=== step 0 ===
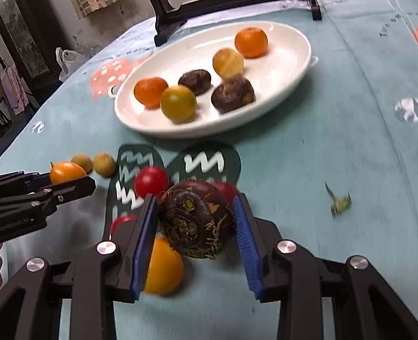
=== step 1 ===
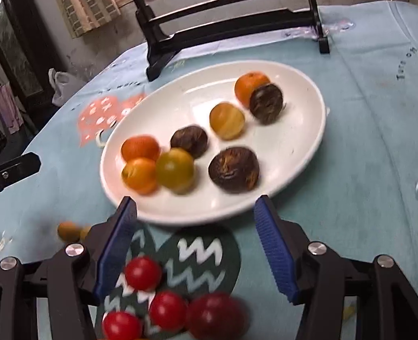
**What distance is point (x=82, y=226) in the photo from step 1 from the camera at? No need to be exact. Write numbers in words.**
twenty-five centimetres

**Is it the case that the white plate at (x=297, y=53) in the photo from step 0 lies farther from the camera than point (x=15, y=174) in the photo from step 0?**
yes

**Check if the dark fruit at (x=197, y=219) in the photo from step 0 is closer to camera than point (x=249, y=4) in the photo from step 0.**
yes

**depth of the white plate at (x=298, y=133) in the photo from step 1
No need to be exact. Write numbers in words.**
twenty-three centimetres

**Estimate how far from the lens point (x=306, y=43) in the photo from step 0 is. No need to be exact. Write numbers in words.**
twenty-four centimetres

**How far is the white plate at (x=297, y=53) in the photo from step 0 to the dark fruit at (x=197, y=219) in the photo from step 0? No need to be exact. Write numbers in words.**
twenty-five centimetres

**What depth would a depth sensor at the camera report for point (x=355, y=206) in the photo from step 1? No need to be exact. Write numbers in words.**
seventeen centimetres

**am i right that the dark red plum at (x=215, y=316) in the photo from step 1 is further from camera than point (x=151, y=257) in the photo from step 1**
no

